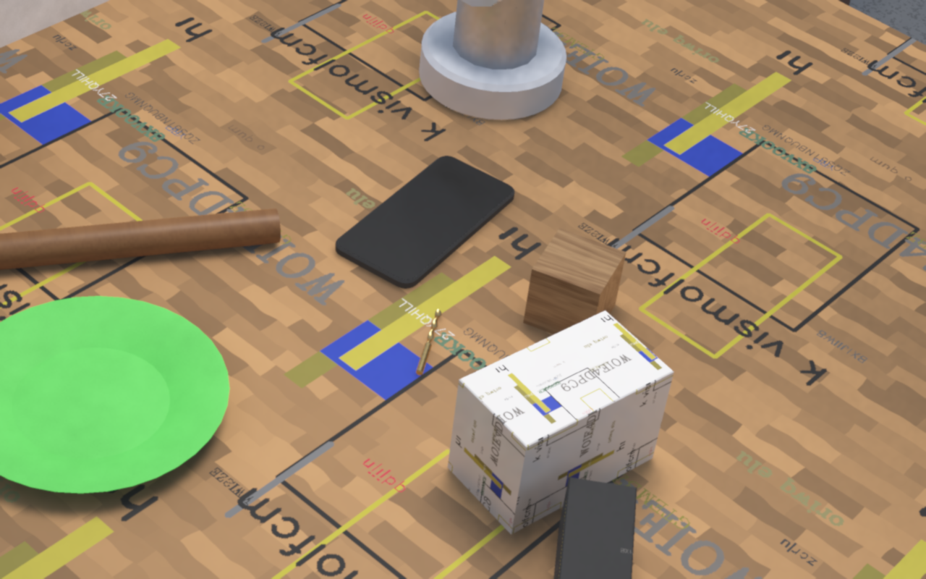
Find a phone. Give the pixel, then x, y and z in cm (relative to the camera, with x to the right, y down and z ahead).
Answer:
[425, 221], at (-2.8, -5.0, 126.6)

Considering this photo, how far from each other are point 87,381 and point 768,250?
0.513 meters

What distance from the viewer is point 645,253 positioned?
1.276m

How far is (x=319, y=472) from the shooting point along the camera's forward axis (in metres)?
1.085

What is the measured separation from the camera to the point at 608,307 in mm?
1209

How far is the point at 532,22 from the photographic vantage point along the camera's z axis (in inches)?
53.44

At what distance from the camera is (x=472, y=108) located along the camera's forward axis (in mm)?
1372

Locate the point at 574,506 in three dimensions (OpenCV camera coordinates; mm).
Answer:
(66, 129, 1020)

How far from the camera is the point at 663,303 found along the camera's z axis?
1236 mm

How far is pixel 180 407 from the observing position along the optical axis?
43.48 inches

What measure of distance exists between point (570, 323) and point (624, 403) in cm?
14.6

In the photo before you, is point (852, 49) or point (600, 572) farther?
point (852, 49)

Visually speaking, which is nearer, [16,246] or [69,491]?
[69,491]

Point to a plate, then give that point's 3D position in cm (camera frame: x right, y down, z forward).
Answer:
(104, 394), at (-23.2, 6.8, 111.2)

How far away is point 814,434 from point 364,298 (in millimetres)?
324

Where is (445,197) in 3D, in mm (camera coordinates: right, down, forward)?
(-13, -69, 1290)

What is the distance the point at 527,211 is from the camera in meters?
1.299

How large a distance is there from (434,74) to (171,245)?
28.5 cm

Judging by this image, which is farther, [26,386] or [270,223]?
[270,223]
